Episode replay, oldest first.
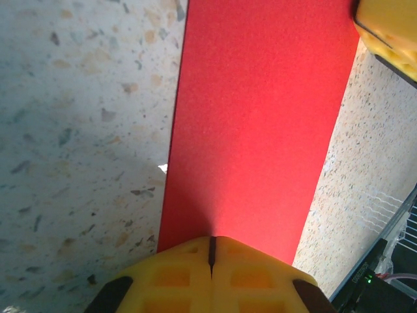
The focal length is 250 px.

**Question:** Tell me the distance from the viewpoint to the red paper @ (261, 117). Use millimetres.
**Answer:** approximately 87 millimeters

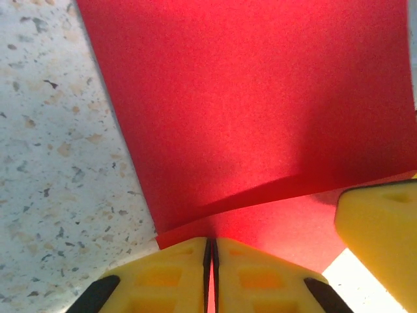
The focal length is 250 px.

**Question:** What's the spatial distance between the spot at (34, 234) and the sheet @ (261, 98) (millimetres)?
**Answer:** approximately 84 millimeters

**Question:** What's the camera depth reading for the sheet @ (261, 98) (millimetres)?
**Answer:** approximately 85 millimeters

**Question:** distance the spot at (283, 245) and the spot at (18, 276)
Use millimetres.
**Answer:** approximately 93 millimeters

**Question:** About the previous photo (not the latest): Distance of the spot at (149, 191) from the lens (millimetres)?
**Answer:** approximately 67 millimeters

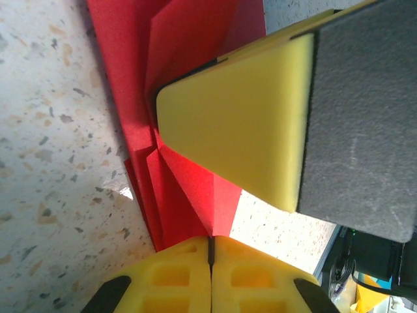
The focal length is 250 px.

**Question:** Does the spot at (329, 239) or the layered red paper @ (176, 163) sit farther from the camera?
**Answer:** the spot at (329, 239)

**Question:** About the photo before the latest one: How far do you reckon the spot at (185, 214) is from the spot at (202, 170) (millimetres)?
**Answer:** approximately 17 millimeters

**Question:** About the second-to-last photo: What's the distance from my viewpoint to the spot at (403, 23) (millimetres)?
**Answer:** approximately 92 millimeters

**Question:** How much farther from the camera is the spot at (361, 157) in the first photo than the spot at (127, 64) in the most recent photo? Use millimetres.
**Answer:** 114 millimeters

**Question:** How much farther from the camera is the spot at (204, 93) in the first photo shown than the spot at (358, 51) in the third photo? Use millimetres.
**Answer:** 24 millimeters

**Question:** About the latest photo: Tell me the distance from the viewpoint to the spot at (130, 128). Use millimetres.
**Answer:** approximately 73 millimeters

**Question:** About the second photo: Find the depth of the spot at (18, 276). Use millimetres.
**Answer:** approximately 78 millimeters

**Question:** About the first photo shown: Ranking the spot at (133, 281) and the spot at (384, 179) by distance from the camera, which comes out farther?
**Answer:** the spot at (384, 179)

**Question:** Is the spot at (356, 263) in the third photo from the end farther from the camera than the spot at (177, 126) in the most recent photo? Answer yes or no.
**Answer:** yes

